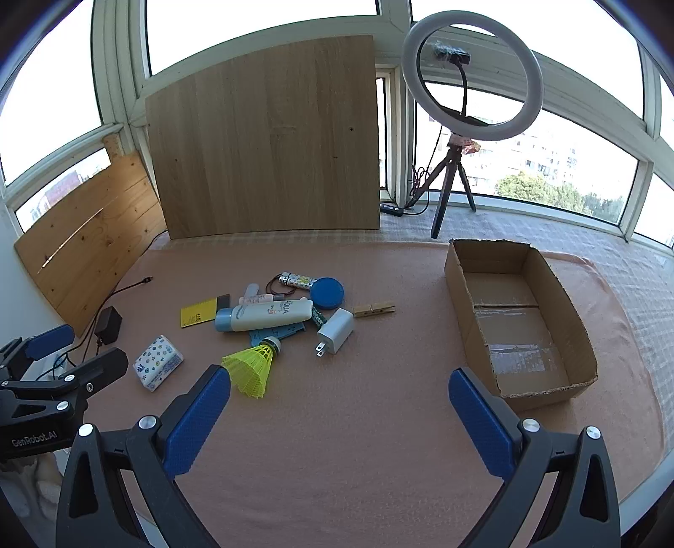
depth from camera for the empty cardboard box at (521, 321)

About 0.319 meters.

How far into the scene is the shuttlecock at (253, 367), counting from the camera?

About 0.259 meters.

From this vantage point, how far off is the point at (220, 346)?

About 0.342 meters.

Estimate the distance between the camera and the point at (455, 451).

About 0.217 meters.

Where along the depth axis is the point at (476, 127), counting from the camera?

About 0.348 meters.

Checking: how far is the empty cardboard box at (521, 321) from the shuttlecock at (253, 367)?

About 0.371 meters.

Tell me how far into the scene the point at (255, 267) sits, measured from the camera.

About 0.464 meters.

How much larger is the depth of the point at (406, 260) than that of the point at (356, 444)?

About 0.204 meters.

